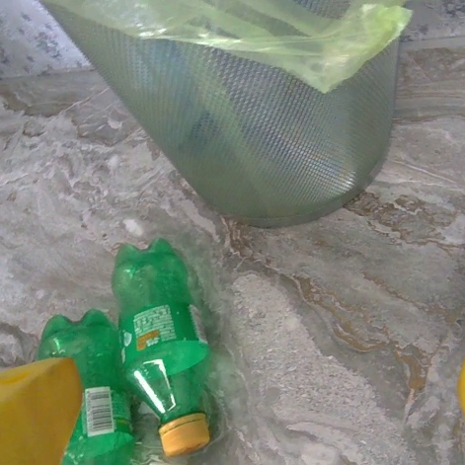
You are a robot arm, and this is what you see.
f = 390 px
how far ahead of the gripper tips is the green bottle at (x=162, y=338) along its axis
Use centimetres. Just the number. 13.5
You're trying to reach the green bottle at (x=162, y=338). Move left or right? left
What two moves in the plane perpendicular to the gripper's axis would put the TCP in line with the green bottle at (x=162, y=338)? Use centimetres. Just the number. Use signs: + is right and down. (-7.1, 10.6)
